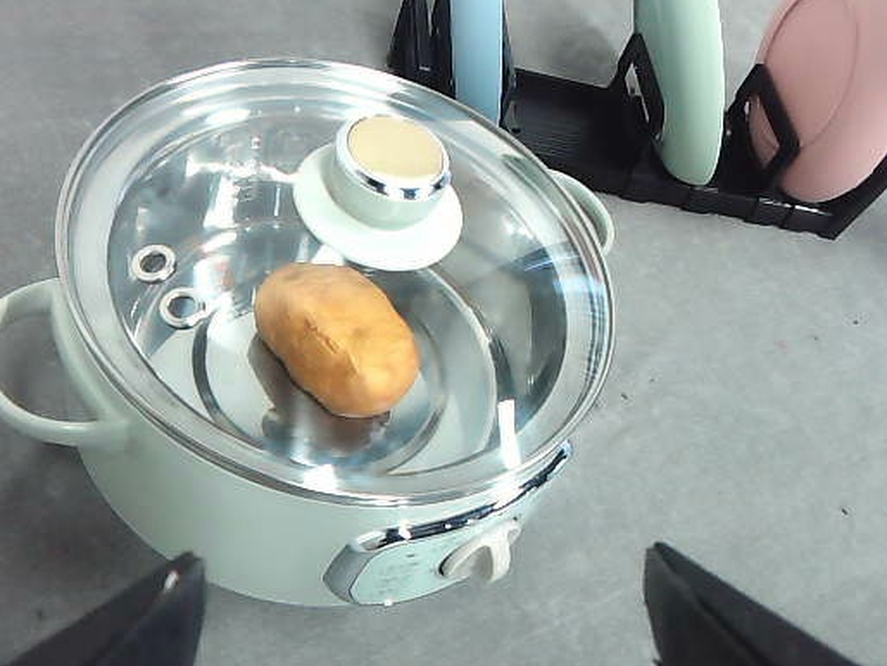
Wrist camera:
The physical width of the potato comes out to 6.2 centimetres.
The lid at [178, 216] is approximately 23.7 centimetres in width.
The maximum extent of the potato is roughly 8.8 centimetres.
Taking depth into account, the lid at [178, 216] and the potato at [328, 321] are 9.2 centimetres apart.
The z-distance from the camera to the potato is 37.0 centimetres.
